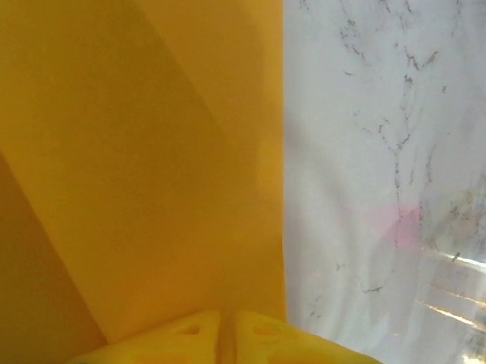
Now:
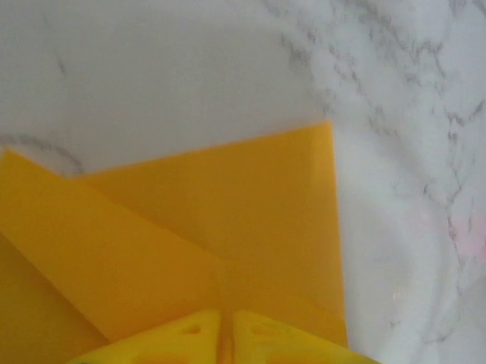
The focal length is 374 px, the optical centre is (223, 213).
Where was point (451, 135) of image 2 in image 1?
[407, 78]
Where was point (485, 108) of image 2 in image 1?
[436, 61]
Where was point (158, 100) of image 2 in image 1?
out of view
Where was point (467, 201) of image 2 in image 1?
[412, 152]
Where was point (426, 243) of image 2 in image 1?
[375, 187]
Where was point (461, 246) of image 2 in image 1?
[402, 198]
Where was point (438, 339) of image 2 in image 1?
[374, 290]
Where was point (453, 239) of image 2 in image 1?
[397, 188]
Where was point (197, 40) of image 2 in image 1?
out of view
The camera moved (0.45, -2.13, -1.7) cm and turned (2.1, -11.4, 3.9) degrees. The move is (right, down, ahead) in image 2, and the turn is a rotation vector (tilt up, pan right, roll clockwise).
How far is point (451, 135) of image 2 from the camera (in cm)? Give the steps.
Same point in image 1: (407, 78)
Lens distortion: small
With the camera's turn undone = (407, 78) rotated by (-2.1, 11.4, -3.9) degrees = (496, 61)
Shift in y = 61 - 135 = -74 px
Pixels from centre = 61 - 213 = -152 px
Depth = (focal length × move down - pixels from centre × move ahead) / shift = (374 × (-2.13) - (-152) × (-1.7)) / (-74) = (-796.62 - 258.4) / (-74) = -1055.02 / (-74) = 14.3 cm
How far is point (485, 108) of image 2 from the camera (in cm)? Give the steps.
Same point in image 1: (436, 61)
Lens distortion: small
With the camera's turn undone = (436, 61) rotated by (-2.1, 11.4, -3.9) degrees = (531, 37)
Shift in y = 37 - 108 = -71 px
Pixels from centre = 37 - 213 = -176 px
Depth = (focal length × move down - pixels from centre × move ahead) / shift = (374 × (-2.13) - (-176) × (-1.7)) / (-71) = (-796.62 - 299.2) / (-71) = -1095.82 / (-71) = 15.4 cm
